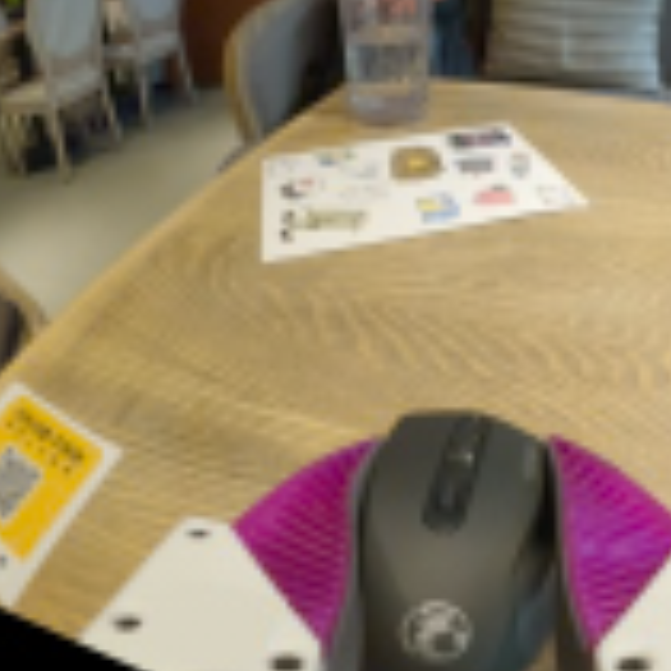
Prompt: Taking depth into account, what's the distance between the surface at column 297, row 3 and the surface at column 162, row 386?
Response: Best guess: 119.9 cm.

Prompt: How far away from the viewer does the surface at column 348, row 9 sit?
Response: The camera is 43.1 cm from the surface at column 348, row 9.

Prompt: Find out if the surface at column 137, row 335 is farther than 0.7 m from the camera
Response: no

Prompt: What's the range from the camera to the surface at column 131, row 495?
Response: 23.4 cm or so.

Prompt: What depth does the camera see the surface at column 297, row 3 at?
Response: 117.1 cm or so.

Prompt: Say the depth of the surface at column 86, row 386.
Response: The camera is 28.9 cm from the surface at column 86, row 386.

